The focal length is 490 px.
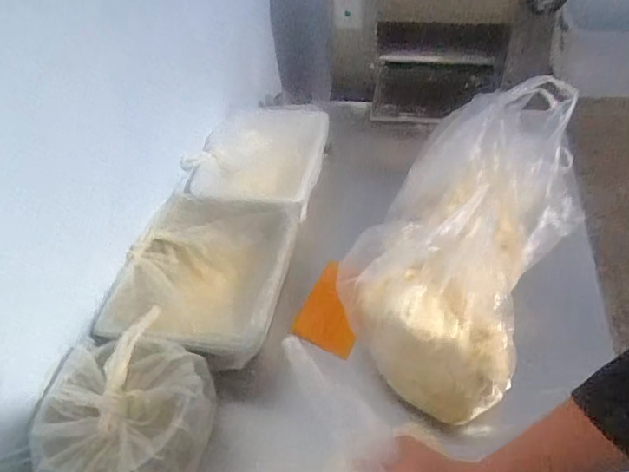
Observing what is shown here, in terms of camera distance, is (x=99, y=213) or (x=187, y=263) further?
(x=99, y=213)

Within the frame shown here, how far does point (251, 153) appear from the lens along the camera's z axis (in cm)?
110.2

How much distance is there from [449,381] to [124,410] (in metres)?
0.42

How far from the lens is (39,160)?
106.3cm

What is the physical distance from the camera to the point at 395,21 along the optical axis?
1.08 meters

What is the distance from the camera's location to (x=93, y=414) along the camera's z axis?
654mm

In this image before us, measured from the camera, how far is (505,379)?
0.64 meters

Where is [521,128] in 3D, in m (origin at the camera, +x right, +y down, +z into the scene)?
(0.340, -0.176, 0.780)

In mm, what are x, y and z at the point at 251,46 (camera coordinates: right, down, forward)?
(-138, -418, 1098)

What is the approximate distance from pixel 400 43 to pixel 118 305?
84.4 cm

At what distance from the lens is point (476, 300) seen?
2.246 feet

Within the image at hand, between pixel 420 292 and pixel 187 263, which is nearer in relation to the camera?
pixel 420 292

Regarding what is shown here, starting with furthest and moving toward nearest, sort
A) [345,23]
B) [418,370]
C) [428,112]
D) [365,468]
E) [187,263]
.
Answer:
[428,112] > [345,23] > [187,263] > [418,370] > [365,468]

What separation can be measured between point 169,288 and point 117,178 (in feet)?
1.16

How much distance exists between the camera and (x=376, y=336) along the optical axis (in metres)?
0.70

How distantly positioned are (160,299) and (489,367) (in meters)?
0.52

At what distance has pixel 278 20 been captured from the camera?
1.06 meters

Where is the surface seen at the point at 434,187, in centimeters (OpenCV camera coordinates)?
(20.3, -8.2, 81.8)

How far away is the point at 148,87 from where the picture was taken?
112.9cm

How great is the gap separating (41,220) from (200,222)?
43.1cm

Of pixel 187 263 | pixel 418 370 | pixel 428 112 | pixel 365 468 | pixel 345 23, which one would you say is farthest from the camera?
pixel 428 112

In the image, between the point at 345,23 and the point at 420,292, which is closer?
the point at 420,292

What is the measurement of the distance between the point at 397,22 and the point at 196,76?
0.48 m
